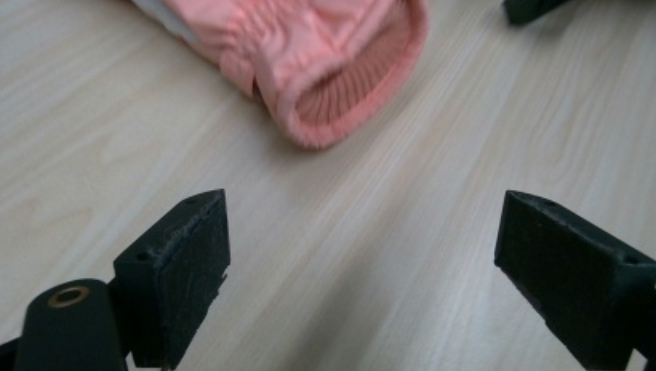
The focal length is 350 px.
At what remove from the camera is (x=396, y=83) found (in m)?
0.175

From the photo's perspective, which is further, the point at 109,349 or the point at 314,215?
the point at 314,215

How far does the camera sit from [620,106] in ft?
0.673

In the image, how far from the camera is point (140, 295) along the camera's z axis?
6.1 cm

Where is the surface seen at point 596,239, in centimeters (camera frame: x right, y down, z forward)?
(4.7, 0.9, 6.0)

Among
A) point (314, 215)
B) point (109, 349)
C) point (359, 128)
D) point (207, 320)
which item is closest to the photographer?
point (109, 349)

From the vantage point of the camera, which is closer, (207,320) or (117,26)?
(207,320)

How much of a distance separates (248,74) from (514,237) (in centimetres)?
12.5

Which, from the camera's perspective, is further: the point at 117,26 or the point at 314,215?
the point at 117,26

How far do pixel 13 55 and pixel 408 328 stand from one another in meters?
0.231

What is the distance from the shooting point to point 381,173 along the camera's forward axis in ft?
0.553

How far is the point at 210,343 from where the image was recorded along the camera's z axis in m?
0.130

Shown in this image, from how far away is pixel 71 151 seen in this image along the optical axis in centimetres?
15.8

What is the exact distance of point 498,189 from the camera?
0.171 metres

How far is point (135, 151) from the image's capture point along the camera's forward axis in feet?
0.528

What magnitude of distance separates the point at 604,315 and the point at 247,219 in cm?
12.5

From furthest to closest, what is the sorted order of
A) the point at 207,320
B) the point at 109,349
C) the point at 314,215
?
the point at 314,215, the point at 207,320, the point at 109,349

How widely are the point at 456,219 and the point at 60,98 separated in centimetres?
19.9

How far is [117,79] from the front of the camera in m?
0.177

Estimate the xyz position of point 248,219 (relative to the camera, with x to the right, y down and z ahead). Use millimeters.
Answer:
(-35, 15, 152)

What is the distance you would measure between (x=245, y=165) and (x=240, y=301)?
0.061m

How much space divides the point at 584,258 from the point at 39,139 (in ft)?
0.673

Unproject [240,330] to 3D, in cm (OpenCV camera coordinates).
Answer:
(-3.4, 5.6, 13.3)
